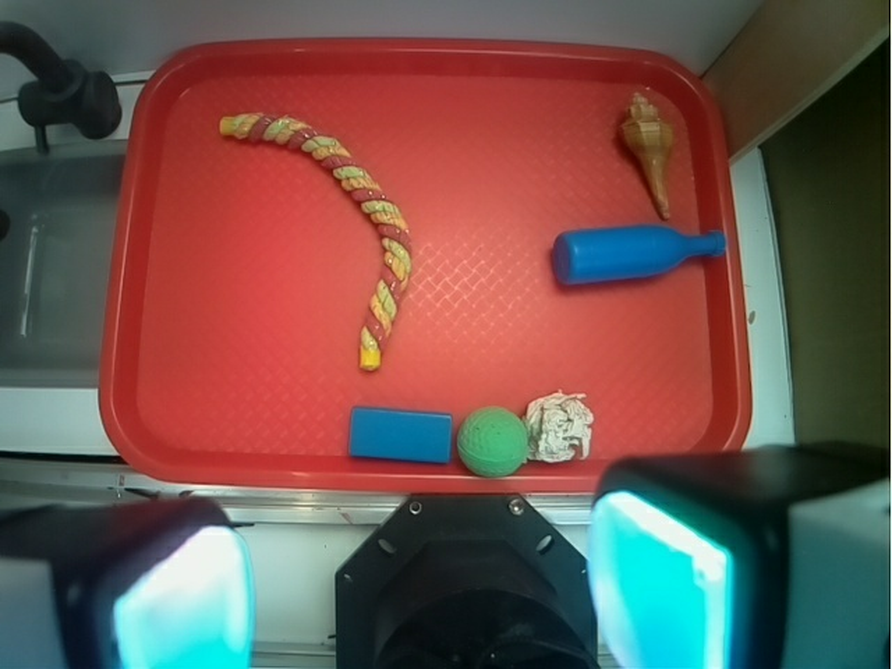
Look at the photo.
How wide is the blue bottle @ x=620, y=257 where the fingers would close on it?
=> Looks like 3.3 cm.
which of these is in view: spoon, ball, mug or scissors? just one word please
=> ball
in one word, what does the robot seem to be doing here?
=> sorting
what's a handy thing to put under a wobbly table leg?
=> a folded piece of cardboard
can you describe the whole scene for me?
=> a red tray with a textured bottom sits next to a sink, holding a twisted colourful rope-like piece, a shell, a blue bottle, a blue block, a green ball and a crumpled pale wad. dark gripper parts with bright bluish-white patches show along the bottom edge. nothing is being held right now.
